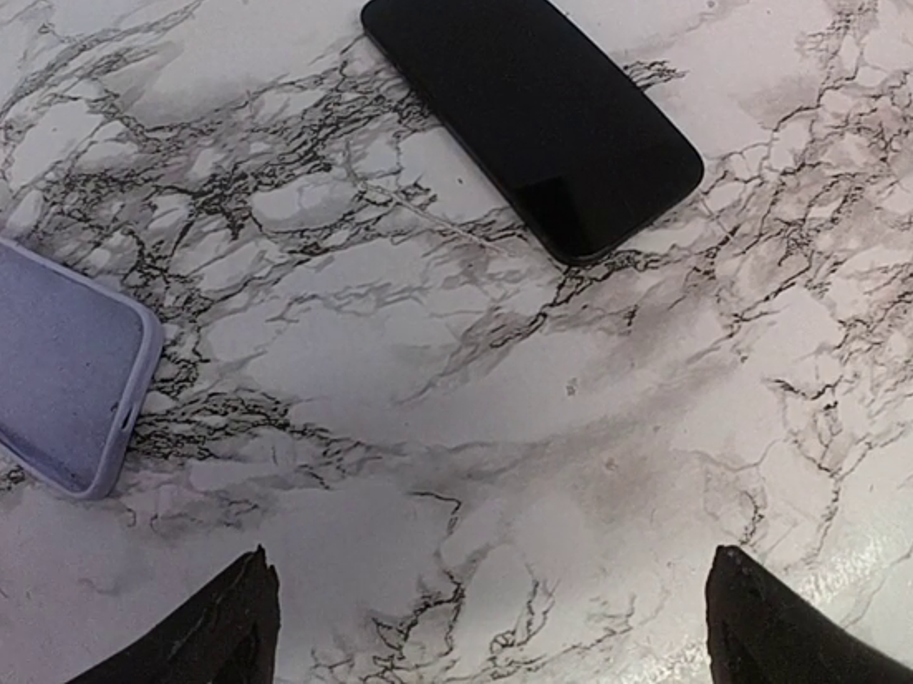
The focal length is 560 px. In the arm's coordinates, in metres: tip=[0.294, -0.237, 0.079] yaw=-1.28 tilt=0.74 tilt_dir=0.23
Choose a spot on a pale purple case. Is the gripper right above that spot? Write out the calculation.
Pale purple case: pixel (37, 353)
Where the gripper would land: (480, 541)
Offset right in the picture ≈ -0.174 m
Offset up in the picture ≈ 0.055 m
Picture right, in the arm's axes = (cos(yaw), sin(yaw)) = (cos(-1.28), sin(-1.28)) = (0.287, -0.958)
Picture up, in the arm's axes = (-sin(yaw), cos(yaw)) = (0.958, 0.287)
Move = offset right × picture right + offset up × picture up = -0.174 × (0.287, -0.958) + 0.055 × (0.958, 0.287) = (0.003, 0.182) m
Goal = tip + move = (0.294, -0.237) + (0.003, 0.182) = (0.297, -0.055) m
Distance to move = √(0.003² + 0.182²) = 0.182 m
Lined up (within 0.02 m)? 0.182 ≥ 0.02, so no
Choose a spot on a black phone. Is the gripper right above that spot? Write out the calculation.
Black phone: pixel (529, 105)
Where the gripper would land: (480, 541)
Offset right in the picture ≈ 0.019 m
Offset up in the picture ≈ 0.151 m
Picture right, in the arm's axes = (cos(yaw), sin(yaw)) = (cos(-1.28), sin(-1.28)) = (0.287, -0.958)
Picture up, in the arm's axes = (-sin(yaw), cos(yaw)) = (0.958, 0.287)
Move = offset right × picture right + offset up × picture up = 0.019 × (0.287, -0.958) + 0.151 × (0.958, 0.287) = (0.150, 0.025) m
Goal = tip + move = (0.294, -0.237) + (0.150, 0.025) = (0.444, -0.212) m
Distance to move = √(0.150² + 0.025²) = 0.152 m
Lined up (within 0.02 m)? 0.152 ≥ 0.02, so no
